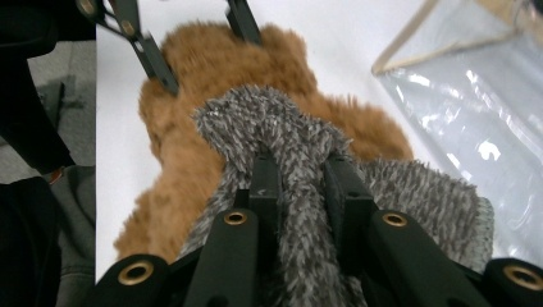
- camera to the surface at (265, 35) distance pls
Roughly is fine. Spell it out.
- Twenty centimetres.
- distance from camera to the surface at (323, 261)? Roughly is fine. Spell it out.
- Seven centimetres.
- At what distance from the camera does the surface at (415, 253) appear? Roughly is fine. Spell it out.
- Six centimetres.
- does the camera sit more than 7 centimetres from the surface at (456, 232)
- Yes.
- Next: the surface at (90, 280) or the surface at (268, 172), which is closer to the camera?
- The surface at (268, 172).
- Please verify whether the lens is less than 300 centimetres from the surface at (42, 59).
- Yes.
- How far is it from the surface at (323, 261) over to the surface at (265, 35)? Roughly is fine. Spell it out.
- Seventeen centimetres.
